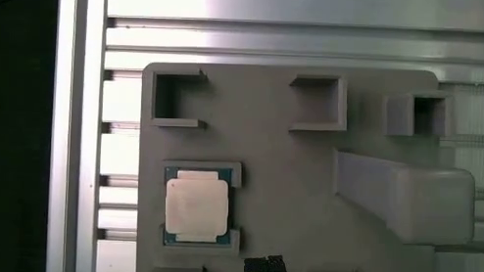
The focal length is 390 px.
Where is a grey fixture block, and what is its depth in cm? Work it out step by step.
Position in the image: (425, 204)
Opposite edges: (398, 235), (409, 164)
Size in pixels = sqrt((409 - 398)^2 + (235 - 164)^2) = 72 px
True size: about 2.8 cm
Distance = focal length * true size / size in pixels = 390 * 2.8 / 72 = 15.2 cm
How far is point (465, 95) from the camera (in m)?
0.292
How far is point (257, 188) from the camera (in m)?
0.284
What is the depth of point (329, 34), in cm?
29.4
